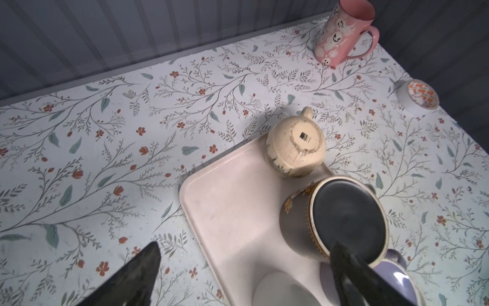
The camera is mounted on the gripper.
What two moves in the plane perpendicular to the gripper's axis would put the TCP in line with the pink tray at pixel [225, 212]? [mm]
left 33 millimetres and down 133 millimetres
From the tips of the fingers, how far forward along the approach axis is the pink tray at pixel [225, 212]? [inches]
about 6.3 inches
